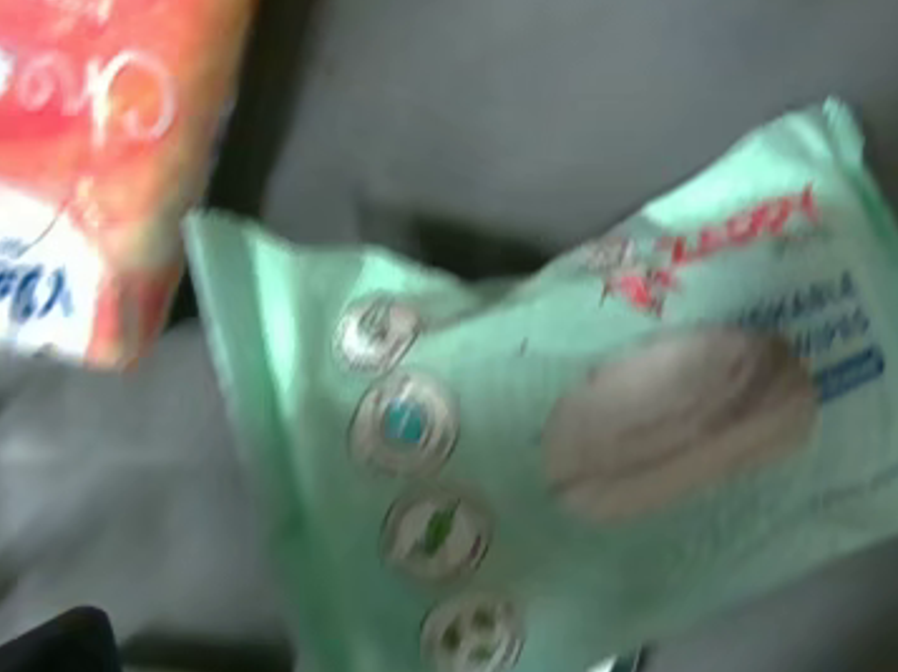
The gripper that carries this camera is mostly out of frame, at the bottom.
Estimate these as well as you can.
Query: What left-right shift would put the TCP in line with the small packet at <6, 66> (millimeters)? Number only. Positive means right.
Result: -69
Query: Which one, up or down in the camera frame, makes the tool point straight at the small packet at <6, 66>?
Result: up
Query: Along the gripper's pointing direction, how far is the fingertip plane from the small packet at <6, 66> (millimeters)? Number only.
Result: 48
